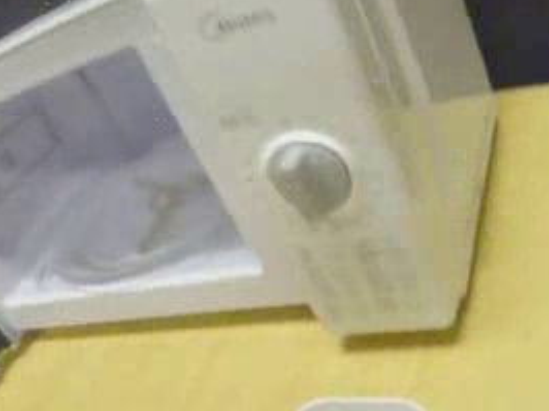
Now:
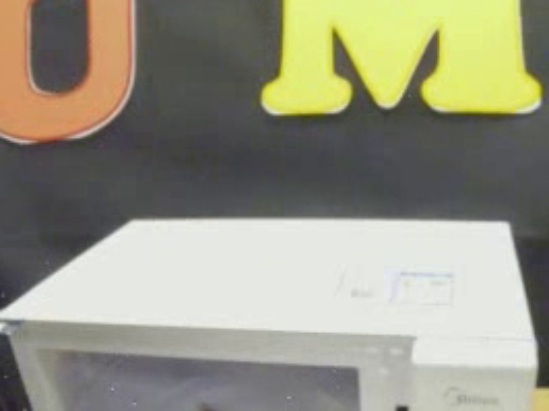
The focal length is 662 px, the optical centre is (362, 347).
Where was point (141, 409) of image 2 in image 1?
[74, 206]
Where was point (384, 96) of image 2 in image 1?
out of view
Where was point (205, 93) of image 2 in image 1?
out of view
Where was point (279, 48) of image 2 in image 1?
out of view
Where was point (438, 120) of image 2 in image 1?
out of view
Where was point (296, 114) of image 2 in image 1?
out of view
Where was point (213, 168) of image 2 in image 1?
out of view
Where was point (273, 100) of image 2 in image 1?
out of view
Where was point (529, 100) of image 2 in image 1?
out of view
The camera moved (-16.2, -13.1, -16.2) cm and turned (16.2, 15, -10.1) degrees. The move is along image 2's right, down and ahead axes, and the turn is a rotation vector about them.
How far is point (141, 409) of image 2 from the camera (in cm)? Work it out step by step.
Same point in image 1: (74, 206)
Lens distortion: too large to triangulate
Depth ~ 67.4 cm
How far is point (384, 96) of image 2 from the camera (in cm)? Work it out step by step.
Same point in image 1: out of view, so can't triangulate
Depth ~ 79.4 cm
